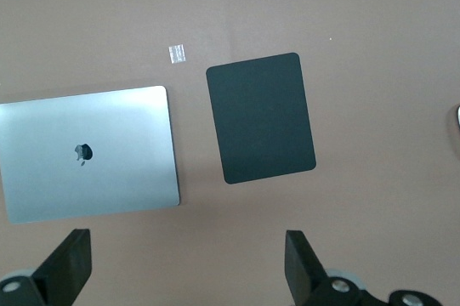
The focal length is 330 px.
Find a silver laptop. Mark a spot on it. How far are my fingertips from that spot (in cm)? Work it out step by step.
Where the fingertips would meet: pixel (188, 237), depth ≈ 16.4 cm
Silver laptop: pixel (88, 154), depth ≈ 57.0 cm
Forward = object depth − fingertip depth = 57.0 − 16.4 = 40.6 cm
Right of the fingertips ≈ -19.8 cm
Down from the fingertips ≈ 0.9 cm
Straight-line distance = √(forward² + right² + down²) = √(40.6² + (-19.8)² + 0.9²) = 45.2 cm
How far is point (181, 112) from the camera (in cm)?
57.6
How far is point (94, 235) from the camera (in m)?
0.587
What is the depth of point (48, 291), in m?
0.115
